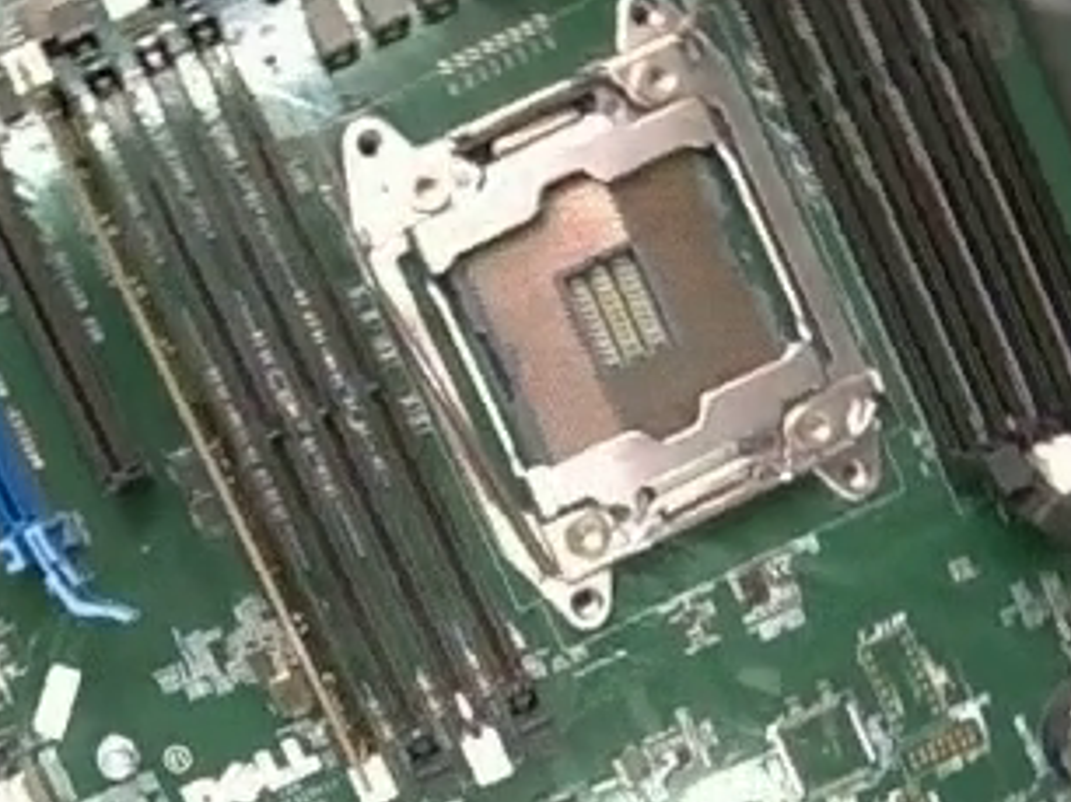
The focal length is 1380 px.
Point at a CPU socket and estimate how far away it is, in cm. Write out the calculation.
Pixel: (607, 288)
Opposite edges: (520, 103), (713, 515)
Size in the image = √((713 - 520)² + (515 - 103)²) = 455 px
Actual size ≈ 8.3 cm
Distance from the camera = focal length · actual size / size in the image = 1380 · 8.3 / 455 = 25.2 cm
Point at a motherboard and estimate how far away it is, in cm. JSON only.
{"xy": [295, 320], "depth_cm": 25.4}
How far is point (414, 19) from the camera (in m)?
0.254
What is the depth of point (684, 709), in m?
0.264
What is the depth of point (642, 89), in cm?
25.0
